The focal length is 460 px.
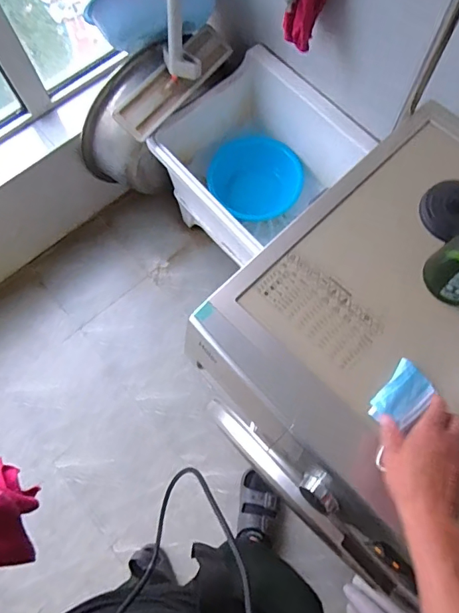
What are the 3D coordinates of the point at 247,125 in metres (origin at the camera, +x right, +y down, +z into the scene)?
(0.055, -0.553, 1.381)

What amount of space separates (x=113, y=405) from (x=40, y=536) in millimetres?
402

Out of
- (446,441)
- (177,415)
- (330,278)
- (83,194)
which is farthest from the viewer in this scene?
(83,194)

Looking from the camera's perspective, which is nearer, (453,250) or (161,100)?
(453,250)

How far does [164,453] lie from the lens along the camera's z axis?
4.510 ft

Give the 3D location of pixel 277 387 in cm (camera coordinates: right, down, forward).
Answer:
(6.6, 11.2, 63.1)

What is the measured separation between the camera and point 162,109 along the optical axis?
1.20 m

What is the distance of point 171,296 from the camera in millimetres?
1557

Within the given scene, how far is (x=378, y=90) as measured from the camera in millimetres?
1060

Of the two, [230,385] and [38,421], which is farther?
[38,421]

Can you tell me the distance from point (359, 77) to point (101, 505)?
1.34 metres

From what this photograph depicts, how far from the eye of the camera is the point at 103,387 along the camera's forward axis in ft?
4.64

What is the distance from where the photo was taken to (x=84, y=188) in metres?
1.53

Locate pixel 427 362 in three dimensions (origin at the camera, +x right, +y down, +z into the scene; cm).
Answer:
(28.3, 8.0, 65.3)

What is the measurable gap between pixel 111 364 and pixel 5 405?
343mm

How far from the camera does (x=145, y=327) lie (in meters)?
1.53

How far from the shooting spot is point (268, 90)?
1278 millimetres

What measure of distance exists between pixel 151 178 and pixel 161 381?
0.62m

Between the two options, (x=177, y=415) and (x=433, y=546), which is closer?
(x=433, y=546)

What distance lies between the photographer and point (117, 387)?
141.9 centimetres

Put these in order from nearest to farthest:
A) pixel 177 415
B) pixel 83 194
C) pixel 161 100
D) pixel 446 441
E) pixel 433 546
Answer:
pixel 433 546 < pixel 446 441 < pixel 161 100 < pixel 177 415 < pixel 83 194

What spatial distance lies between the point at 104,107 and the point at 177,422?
0.93 meters

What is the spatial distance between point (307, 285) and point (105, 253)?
1.10m
